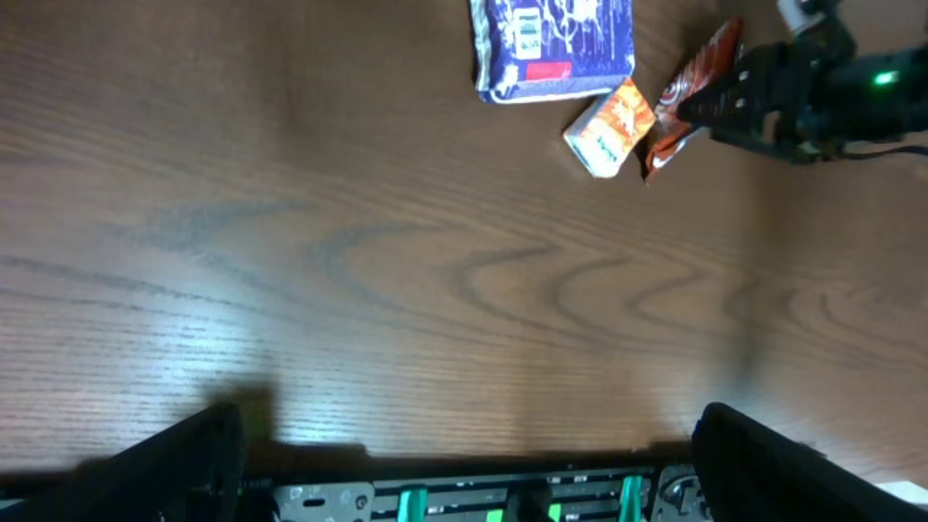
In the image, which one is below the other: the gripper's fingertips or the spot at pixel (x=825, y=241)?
The gripper's fingertips.
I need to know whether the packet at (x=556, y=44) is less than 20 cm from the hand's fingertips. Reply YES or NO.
NO.
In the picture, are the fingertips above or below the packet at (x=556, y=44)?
Below.
